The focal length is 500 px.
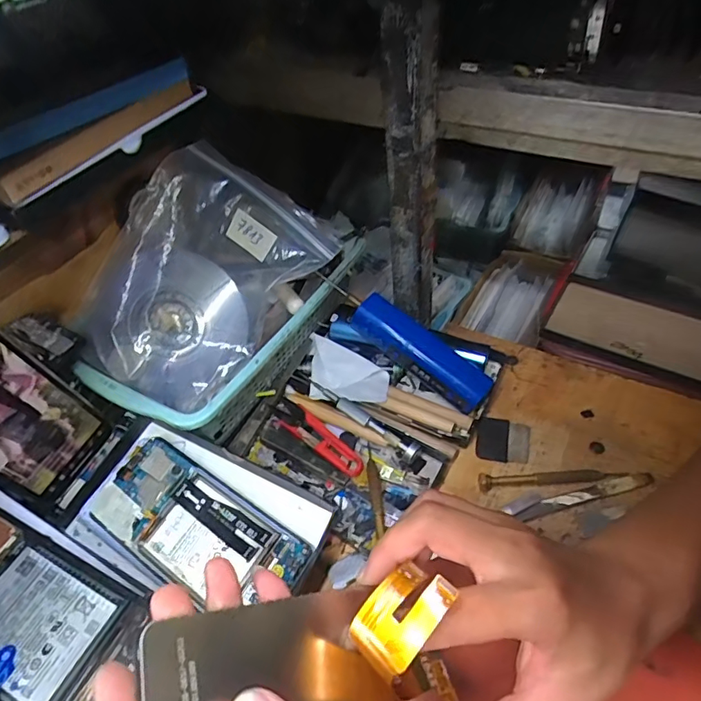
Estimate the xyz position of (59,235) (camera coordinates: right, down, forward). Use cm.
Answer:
(-24.6, -9.7, 41.8)

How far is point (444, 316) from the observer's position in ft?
2.11

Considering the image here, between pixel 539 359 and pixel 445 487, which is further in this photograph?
pixel 539 359

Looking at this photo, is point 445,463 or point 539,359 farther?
point 539,359

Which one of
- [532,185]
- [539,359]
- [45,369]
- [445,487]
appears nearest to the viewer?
[45,369]

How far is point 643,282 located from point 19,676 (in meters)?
0.58

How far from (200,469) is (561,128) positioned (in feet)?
1.11

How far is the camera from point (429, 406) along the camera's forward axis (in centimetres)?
42.8

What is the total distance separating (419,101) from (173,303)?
0.24m

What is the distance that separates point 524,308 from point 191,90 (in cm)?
43.9

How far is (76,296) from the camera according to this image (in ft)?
1.46

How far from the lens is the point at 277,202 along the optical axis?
38.5cm

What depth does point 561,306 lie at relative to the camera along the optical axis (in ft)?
1.68

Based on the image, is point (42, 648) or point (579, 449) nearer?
point (42, 648)

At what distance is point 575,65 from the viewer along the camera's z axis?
31.4 centimetres

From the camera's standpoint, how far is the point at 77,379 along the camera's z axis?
40.7 cm

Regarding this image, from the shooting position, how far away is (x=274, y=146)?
2.392 ft

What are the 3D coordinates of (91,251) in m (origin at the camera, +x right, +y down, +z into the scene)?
(-0.232, -0.089, 0.444)

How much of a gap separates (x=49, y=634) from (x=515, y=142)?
0.41 m

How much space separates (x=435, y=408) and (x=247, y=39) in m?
0.34

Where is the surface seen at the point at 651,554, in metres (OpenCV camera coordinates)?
(0.168, 0.113, 0.276)

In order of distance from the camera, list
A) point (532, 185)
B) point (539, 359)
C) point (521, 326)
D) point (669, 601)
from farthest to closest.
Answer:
point (532, 185)
point (521, 326)
point (539, 359)
point (669, 601)

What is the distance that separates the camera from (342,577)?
1.174 feet
